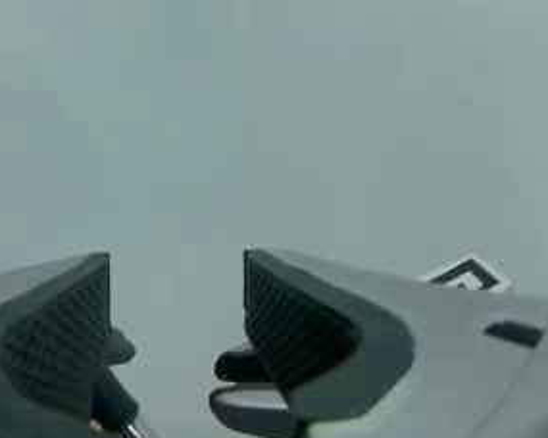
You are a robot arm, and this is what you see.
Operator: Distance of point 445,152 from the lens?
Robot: 17.3 in.
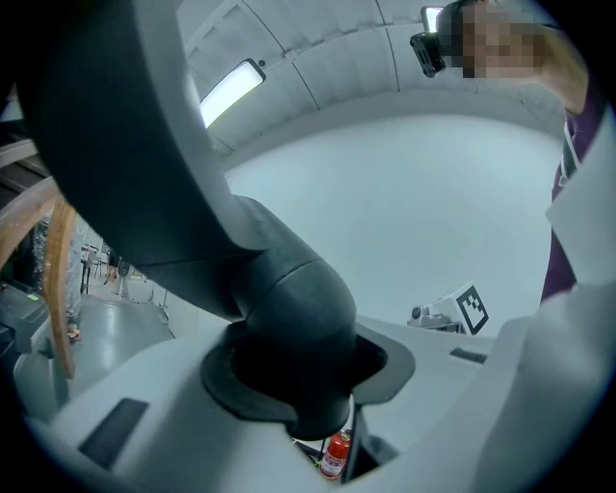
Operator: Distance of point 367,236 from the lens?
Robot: 26.1 in.
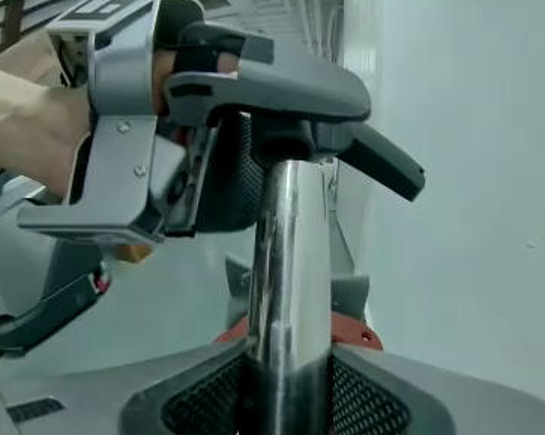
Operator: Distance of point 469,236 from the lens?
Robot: 9.7 in.
